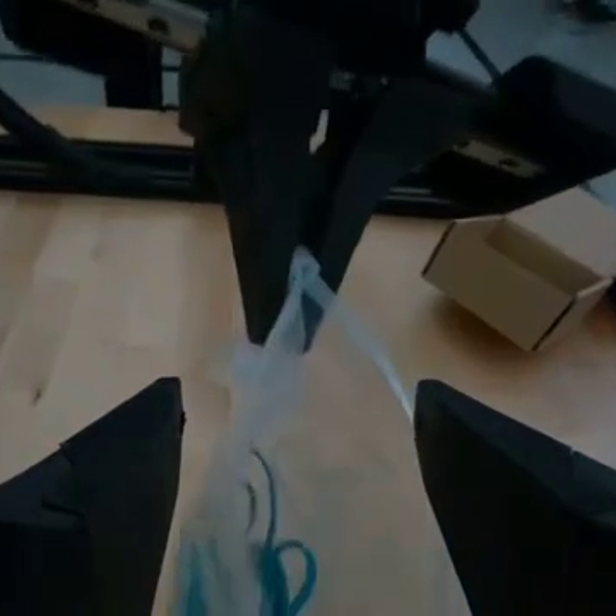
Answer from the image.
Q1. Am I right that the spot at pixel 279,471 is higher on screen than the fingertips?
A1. No.

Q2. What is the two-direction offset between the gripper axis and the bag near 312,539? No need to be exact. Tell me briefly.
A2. Shift 3 cm right and 19 cm down.

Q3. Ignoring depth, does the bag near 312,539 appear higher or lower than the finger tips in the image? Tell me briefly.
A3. In the image, the bag near 312,539 appears lower than the finger tips.

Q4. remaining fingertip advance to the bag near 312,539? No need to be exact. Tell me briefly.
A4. Estimated 17 cm.

